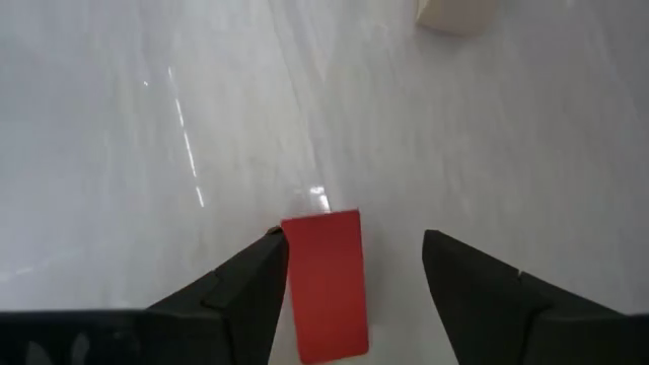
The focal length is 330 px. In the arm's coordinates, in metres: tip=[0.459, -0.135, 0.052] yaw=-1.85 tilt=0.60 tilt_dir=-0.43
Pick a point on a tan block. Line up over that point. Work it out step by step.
Tan block: pixel (458, 16)
Where the gripper would land: (353, 244)
Offset right in the picture ≈ 0.052 m
Offset up in the picture ≈ 0.104 m
Picture right, in the arm's axes = (cos(yaw), sin(yaw)) = (cos(-1.85), sin(-1.85)) = (-0.276, -0.961)
Picture up, in the arm's axes = (-sin(yaw), cos(yaw)) = (0.961, -0.276)
Move = offset right · picture right + offset up · picture up = 0.052 · (-0.276, -0.961) + 0.104 · (0.961, -0.276) = (0.086, -0.079) m
Target = tip + move = (0.459, -0.135) + (0.086, -0.079) = (0.545, -0.214) m
Distance to move = √(0.086² + (-0.079)²) = 0.117 m
Lined up before moving (within 0.02 m)? 0.117 ≥ 0.02, so no
